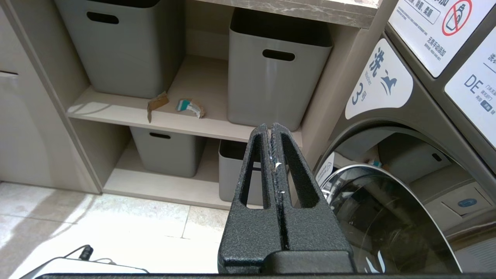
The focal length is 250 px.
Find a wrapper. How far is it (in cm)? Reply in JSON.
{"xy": [190, 107], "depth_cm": 78.7}
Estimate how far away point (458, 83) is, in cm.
22.1
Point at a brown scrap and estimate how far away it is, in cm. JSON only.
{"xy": [155, 104], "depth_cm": 77.3}
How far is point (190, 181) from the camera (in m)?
1.067
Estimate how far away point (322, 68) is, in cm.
61.3
